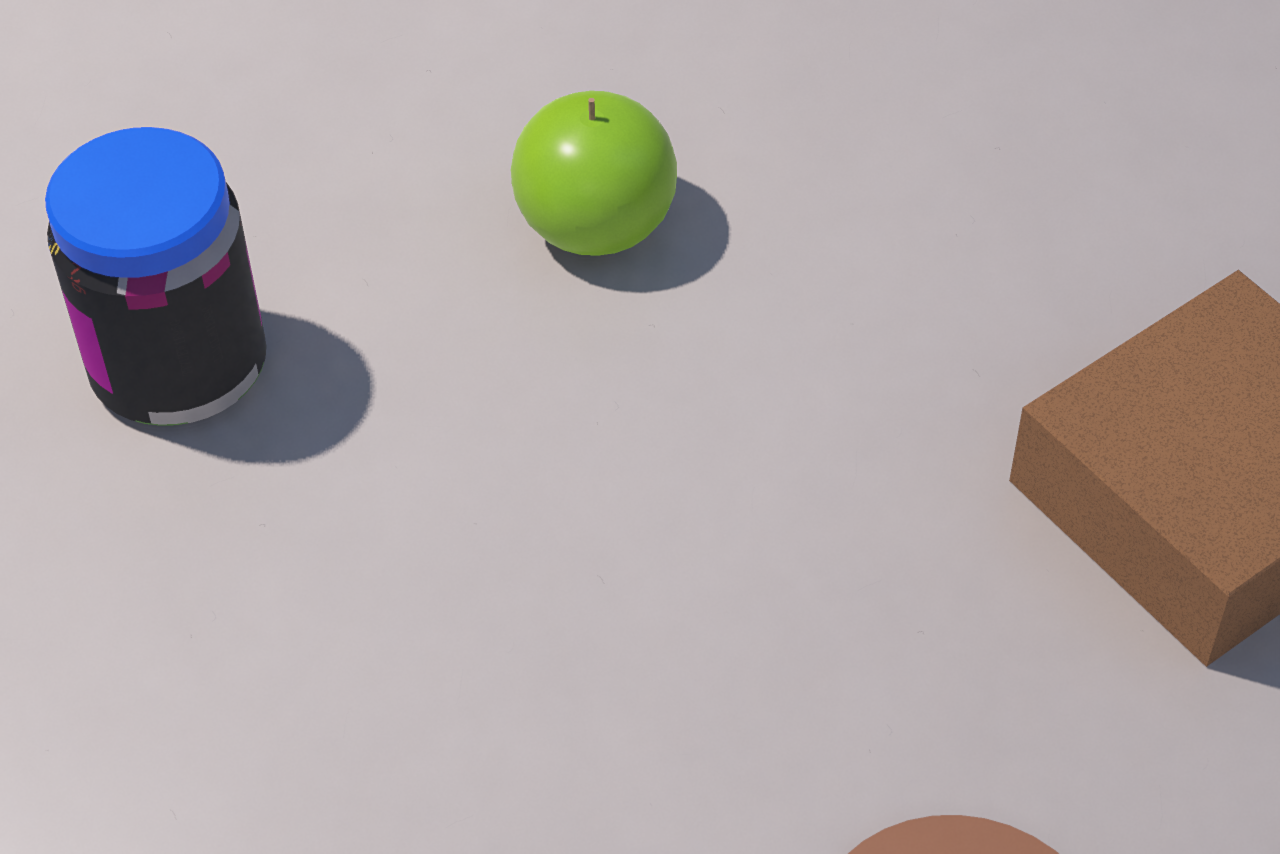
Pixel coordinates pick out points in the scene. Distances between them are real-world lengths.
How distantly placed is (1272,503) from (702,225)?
0.27m

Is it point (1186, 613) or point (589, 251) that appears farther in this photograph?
point (589, 251)

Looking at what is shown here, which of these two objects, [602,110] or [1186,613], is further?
[602,110]

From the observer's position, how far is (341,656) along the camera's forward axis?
0.90 m

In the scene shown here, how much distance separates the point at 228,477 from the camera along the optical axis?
3.104ft

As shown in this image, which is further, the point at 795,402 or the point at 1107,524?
the point at 795,402

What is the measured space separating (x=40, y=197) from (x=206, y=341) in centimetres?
15.9

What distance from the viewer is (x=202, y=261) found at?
35.45 inches

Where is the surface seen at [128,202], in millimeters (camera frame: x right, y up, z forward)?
(-187, 82, 896)

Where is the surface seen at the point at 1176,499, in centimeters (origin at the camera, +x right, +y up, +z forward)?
(19.2, -2.6, 87.7)

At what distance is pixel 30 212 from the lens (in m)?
1.03

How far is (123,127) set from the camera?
1.06 metres

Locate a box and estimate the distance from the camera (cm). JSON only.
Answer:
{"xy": [1173, 465], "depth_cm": 88.6}

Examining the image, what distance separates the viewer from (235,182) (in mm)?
1043

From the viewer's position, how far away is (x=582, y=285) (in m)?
1.00

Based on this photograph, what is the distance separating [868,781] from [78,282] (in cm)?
33.9

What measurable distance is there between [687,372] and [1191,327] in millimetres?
197

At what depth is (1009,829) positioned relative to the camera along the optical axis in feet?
2.77
